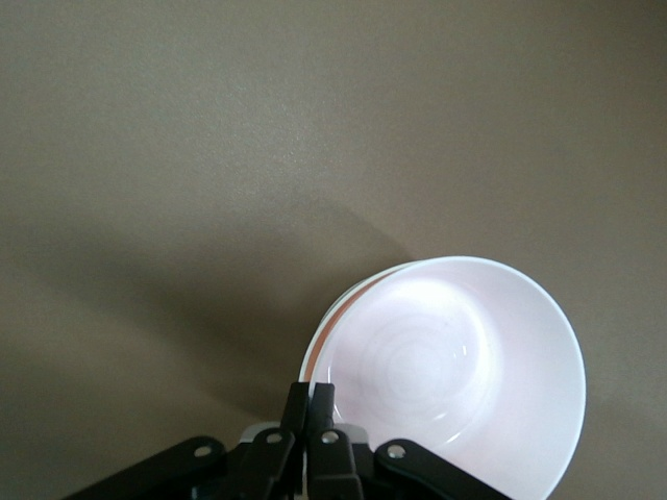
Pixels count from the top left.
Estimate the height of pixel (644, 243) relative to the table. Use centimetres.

Its height is 0.0 centimetres.

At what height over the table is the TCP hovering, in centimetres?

The drop is 5.8 centimetres.

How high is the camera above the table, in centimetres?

The camera is at 21.3 centimetres.

